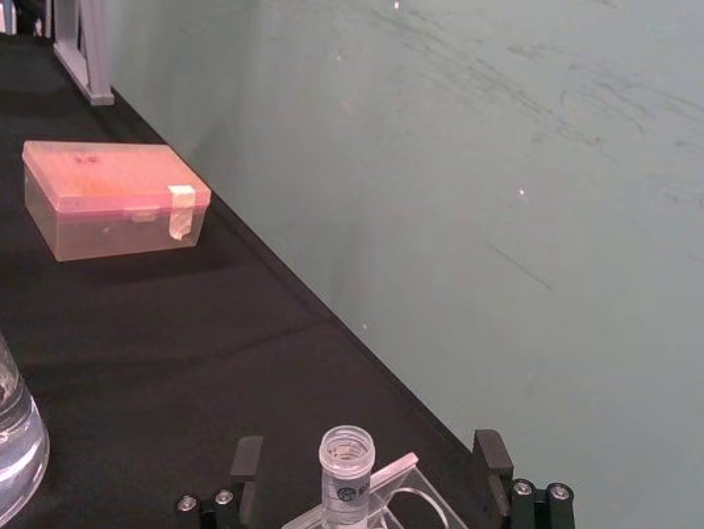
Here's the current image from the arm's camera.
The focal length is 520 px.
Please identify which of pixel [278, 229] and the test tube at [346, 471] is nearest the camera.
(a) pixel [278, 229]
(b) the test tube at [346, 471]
b
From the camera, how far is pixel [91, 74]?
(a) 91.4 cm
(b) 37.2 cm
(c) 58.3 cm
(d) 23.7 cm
c
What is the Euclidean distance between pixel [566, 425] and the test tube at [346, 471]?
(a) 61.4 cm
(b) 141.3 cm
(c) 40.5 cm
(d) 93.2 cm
a
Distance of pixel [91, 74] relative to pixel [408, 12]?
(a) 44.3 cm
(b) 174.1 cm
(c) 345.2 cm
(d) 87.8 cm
a
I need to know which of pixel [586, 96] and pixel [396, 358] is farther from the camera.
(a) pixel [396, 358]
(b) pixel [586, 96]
a
